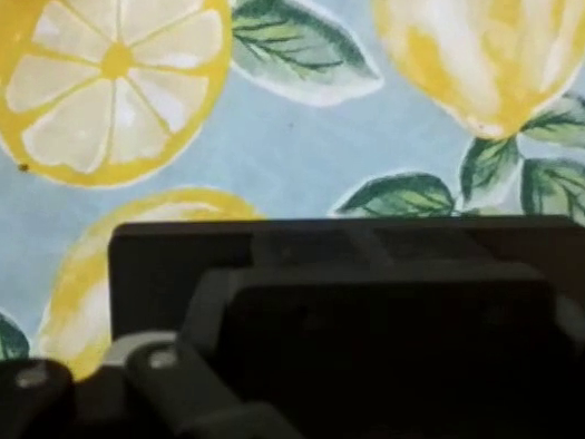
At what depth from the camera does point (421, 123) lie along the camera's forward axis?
0.25m

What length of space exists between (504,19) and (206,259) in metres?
0.14

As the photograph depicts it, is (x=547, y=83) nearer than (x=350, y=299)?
No

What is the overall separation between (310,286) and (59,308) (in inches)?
4.98

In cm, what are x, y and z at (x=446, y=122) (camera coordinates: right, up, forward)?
(4.6, 3.0, 25.2)

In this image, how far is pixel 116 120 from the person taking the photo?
24.3cm

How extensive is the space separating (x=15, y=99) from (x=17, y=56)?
0.01 meters

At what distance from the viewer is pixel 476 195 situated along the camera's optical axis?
25.0cm

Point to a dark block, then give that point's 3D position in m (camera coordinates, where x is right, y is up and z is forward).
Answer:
[367, 277], at (0.012, -0.010, 0.138)

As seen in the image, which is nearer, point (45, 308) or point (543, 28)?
point (45, 308)

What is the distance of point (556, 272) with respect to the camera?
174 mm

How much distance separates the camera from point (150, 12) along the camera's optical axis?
9.72 inches

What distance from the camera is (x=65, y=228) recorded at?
9.40 inches

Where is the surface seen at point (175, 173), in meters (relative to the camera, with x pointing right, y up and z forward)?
(-0.035, 0.014, 0.243)

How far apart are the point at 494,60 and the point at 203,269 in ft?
0.43

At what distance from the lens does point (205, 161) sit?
24.4cm

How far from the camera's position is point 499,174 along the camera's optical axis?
9.90 inches

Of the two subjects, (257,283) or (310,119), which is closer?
(257,283)
